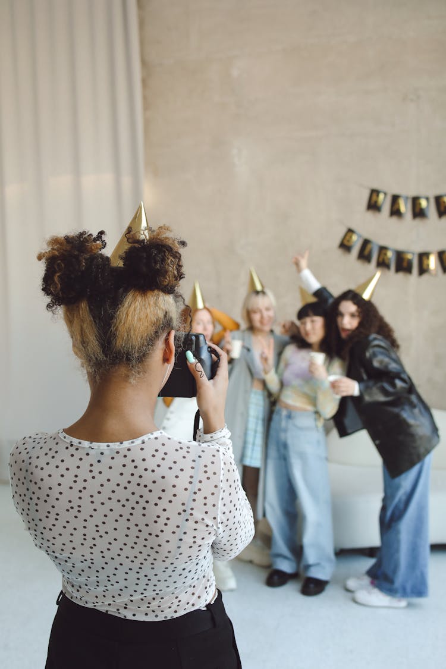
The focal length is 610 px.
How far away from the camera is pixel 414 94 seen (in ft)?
13.1

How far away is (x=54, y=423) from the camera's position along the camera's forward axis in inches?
184

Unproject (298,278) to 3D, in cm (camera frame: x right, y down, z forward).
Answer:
(53, -39, 428)

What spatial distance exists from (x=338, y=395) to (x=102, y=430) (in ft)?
6.10

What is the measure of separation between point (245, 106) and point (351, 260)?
1.33 metres

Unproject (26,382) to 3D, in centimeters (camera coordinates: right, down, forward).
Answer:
(-152, 37, 471)

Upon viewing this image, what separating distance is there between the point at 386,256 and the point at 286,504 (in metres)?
1.97

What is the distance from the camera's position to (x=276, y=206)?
4289mm

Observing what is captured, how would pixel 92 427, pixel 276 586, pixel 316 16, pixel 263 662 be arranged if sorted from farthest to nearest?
pixel 316 16 > pixel 276 586 > pixel 263 662 > pixel 92 427

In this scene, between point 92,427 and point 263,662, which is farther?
point 263,662

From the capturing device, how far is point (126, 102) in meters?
4.49

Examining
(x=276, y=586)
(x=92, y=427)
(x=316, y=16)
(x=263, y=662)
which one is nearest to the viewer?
(x=92, y=427)

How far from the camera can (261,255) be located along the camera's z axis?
432cm

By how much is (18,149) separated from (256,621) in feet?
12.4

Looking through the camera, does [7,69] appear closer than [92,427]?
No

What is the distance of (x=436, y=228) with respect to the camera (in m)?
4.03

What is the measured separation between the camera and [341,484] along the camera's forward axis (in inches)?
124

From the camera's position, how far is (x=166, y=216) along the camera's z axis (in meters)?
4.54

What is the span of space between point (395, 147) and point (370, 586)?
278cm

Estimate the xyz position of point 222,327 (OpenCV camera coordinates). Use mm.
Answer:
(-2, -40, 3457)

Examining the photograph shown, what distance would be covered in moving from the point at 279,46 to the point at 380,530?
10.8ft

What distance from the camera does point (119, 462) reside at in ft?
2.60
